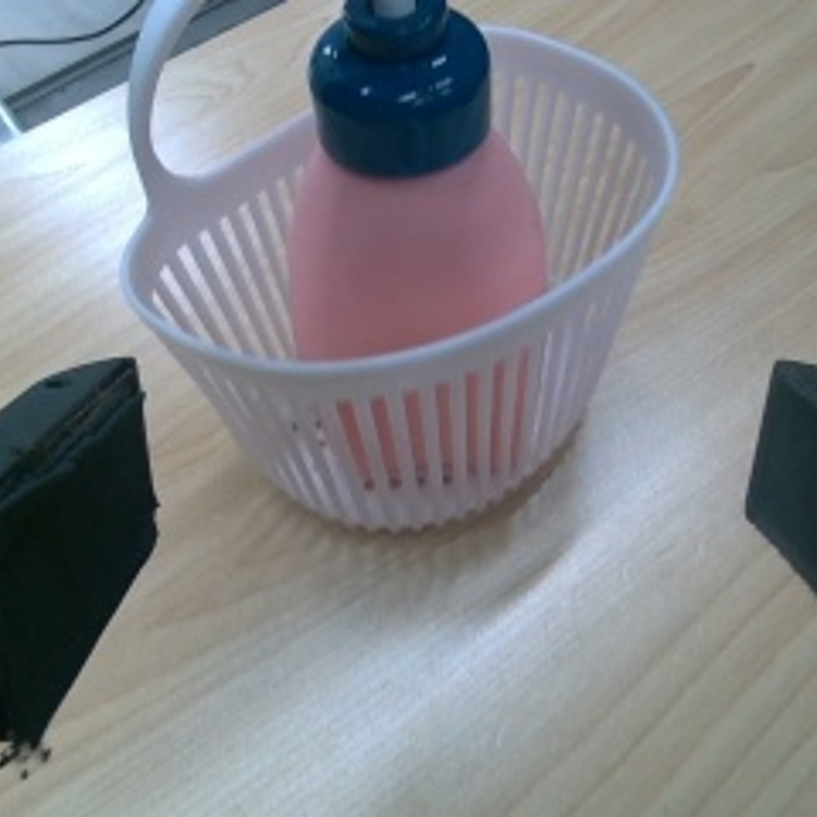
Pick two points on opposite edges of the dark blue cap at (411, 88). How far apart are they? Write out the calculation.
Physical size ≈ 3.6 cm
Opposite edges: (311, 88), (488, 88)
Size in pixels = 488 − 311 = 177 px
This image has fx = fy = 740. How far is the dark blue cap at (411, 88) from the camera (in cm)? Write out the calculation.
Depth = focal length × physical size / size in pixels = 740 × 3.6 / 177 = 15.1 cm
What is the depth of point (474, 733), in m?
0.201
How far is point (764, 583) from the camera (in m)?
0.216
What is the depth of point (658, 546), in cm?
22.5
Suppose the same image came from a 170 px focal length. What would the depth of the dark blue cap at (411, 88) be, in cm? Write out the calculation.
Depth = focal length × physical size / size in pixels = 170 × 3.6 / 177 = 3.5 cm
